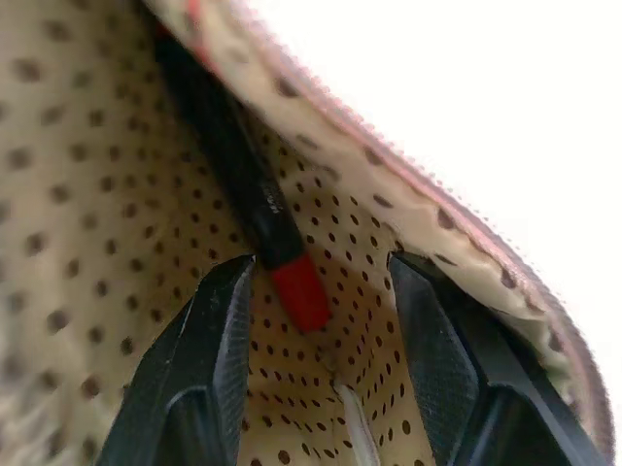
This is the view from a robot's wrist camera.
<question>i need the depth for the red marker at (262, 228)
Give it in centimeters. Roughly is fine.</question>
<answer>13 cm</answer>
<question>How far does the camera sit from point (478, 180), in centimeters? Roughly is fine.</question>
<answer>6 cm</answer>
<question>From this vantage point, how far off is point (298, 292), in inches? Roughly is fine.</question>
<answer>5 in</answer>
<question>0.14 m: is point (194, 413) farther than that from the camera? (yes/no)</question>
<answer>no</answer>
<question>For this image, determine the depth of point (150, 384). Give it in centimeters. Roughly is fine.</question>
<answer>6 cm</answer>
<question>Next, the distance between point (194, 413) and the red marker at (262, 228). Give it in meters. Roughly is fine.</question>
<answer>0.08 m</answer>
